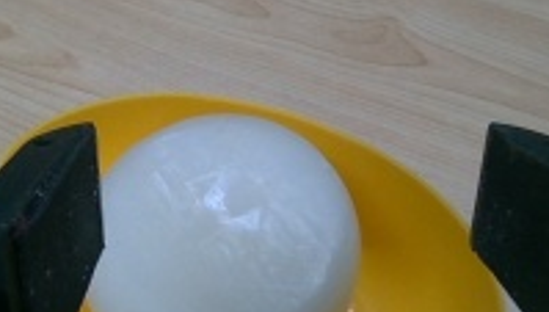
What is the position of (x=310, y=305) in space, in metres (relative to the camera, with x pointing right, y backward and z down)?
(0.007, -0.127, 0.031)

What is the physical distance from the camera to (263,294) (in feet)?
0.411

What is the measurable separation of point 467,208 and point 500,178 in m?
0.110

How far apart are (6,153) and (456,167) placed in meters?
0.165

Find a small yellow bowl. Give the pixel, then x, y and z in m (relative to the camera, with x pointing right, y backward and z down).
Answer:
(428,296), at (0.037, -0.150, 0.034)

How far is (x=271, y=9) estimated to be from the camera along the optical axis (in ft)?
0.835

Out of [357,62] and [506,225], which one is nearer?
[506,225]

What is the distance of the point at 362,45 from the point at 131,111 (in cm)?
11.3

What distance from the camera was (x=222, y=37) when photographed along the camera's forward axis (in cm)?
24.8

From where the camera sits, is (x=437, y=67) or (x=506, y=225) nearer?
(x=506, y=225)

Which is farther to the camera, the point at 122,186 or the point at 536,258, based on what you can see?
the point at 122,186

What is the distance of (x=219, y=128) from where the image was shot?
0.483ft

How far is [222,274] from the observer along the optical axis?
0.126 m

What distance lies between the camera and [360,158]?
0.513ft

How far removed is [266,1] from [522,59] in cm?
10.6

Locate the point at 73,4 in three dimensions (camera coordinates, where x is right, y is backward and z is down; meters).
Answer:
(-0.090, -0.262, -0.068)

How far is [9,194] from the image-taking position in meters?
0.075

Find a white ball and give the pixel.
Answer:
(227, 252)

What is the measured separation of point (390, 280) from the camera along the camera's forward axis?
158mm
